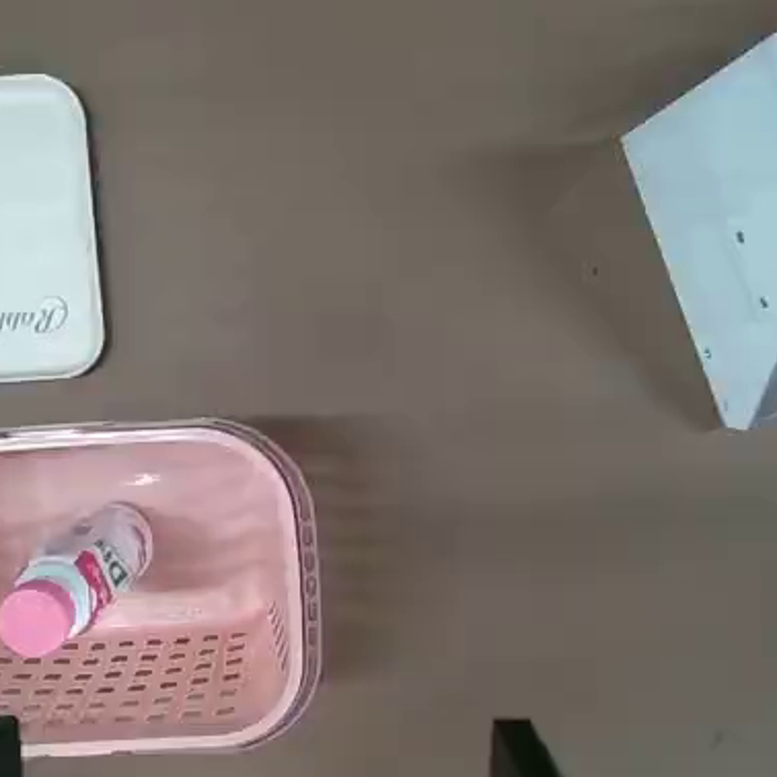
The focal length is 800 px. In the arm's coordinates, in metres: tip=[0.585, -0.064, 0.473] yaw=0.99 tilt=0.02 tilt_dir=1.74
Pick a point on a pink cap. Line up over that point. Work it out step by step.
Pink cap: at (38, 615)
Going straight down, the gripper lands at: (290, 502)
Offset right in the picture: about -0.137 m
Offset up in the picture: about -0.058 m
Picture right, in the arm's axes = (cos(yaw), sin(yaw)) = (cos(0.99), sin(0.99)) = (0.549, 0.836)
Picture up, in the arm's axes = (-sin(yaw), cos(yaw)) = (-0.836, 0.549)
Move = offset right * picture right + offset up * picture up = -0.137 * (0.549, 0.836) + (-0.058) * (-0.836, 0.549) = (-0.027, -0.146) m
Goal = tip + move = (0.585, -0.064) + (-0.027, -0.146) = (0.558, -0.210) m
Distance to move = sqrt((-0.027)^2 + (-0.146)^2) = 0.148 m
Lined up before the move (within 0.02 m)? 0.148 >= 0.02, so no
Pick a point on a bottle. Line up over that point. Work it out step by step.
Bottle: at (68, 582)
Going straight down, the gripper lands at: (290, 502)
Offset right in the picture: about -0.127 m
Offset up in the picture: about -0.046 m
Picture right, in the arm's axes = (cos(yaw), sin(yaw)) = (cos(0.99), sin(0.99)) = (0.549, 0.836)
Picture up, in the arm's axes = (-sin(yaw), cos(yaw)) = (-0.836, 0.549)
Move = offset right * picture right + offset up * picture up = -0.127 * (0.549, 0.836) + (-0.046) * (-0.836, 0.549) = (-0.031, -0.131) m
Goal = tip + move = (0.585, -0.064) + (-0.031, -0.131) = (0.554, -0.195) m
Distance to move = sqrt((-0.031)^2 + (-0.131)^2) = 0.135 m
Lined up before the move (within 0.02 m)? 0.135 >= 0.02, so no
